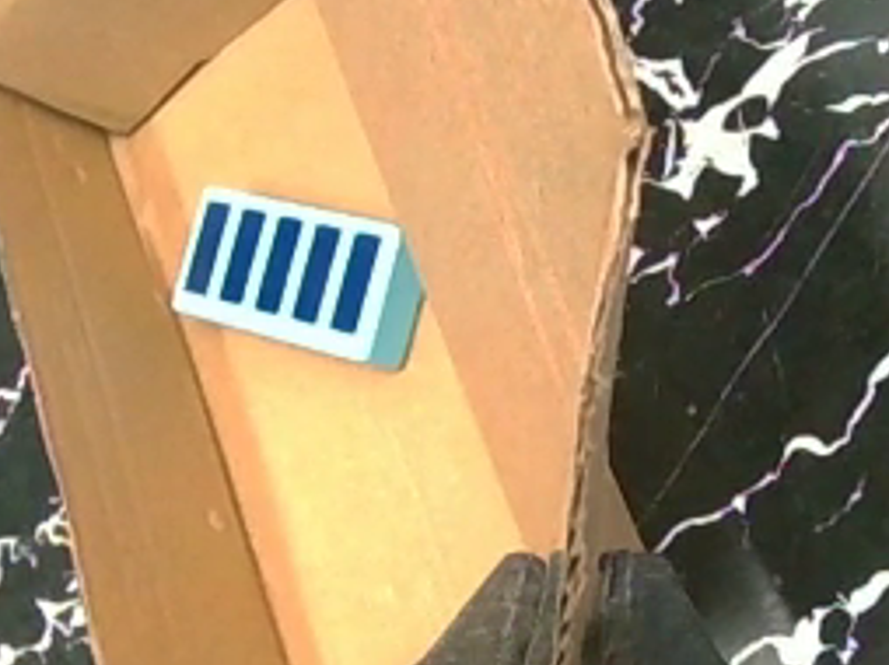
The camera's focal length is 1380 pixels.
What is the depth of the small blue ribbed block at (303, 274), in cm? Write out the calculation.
Physical size ≈ 2.8 cm
Opposite edges: (286, 340), (321, 211)
Size in the image = √((321 − 286)² + (340 − 211)²) = 134 px
Depth = focal length × physical size / size in the image = 1380 × 2.8 / 134 = 28.8 cm
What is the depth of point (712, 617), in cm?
25.9
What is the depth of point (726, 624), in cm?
25.8
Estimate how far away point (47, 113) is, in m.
0.320
